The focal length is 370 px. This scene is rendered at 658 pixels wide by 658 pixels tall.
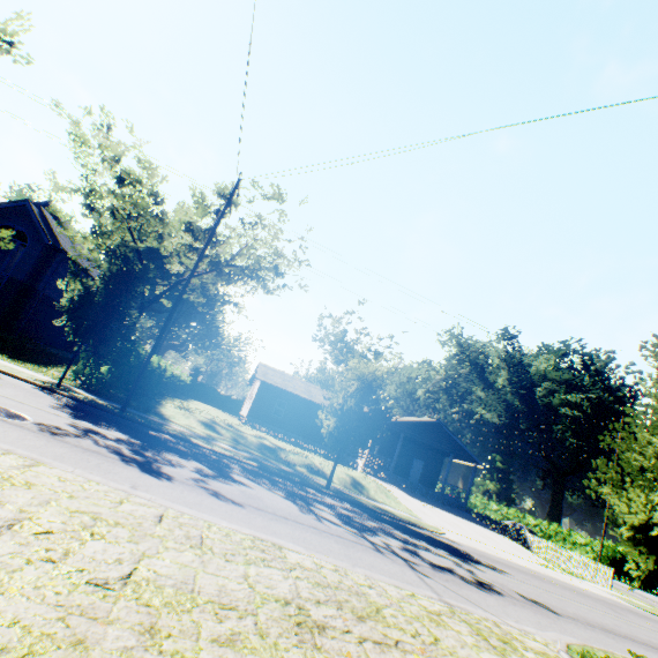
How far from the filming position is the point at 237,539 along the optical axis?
18.6ft

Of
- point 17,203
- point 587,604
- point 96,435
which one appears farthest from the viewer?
point 17,203

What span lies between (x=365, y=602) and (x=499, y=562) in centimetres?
1352

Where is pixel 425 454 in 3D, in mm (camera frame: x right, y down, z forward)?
(9606, 12757, 37248)

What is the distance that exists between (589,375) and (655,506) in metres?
73.7

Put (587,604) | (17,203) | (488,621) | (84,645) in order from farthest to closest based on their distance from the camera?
(17,203), (587,604), (488,621), (84,645)

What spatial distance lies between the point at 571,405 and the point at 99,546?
246ft

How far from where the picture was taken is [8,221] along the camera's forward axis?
82.1 ft

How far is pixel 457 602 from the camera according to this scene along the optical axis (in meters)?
7.29

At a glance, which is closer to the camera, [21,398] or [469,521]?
[21,398]

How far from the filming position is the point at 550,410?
69.5 meters

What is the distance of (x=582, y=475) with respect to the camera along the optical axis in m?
69.0

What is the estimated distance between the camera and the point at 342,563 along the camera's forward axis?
6704mm

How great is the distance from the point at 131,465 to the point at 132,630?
18.1 feet

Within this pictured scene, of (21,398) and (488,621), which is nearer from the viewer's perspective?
(488,621)

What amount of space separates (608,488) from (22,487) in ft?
38.1

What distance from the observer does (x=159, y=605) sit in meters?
3.29

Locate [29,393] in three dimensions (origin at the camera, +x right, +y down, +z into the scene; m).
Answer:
(-9.58, 2.08, 11.31)

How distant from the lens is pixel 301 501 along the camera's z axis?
11421mm

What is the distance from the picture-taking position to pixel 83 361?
17.9m

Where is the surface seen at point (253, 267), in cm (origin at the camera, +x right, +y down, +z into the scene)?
(-550, -434, 2647)

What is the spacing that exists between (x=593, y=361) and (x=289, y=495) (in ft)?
277
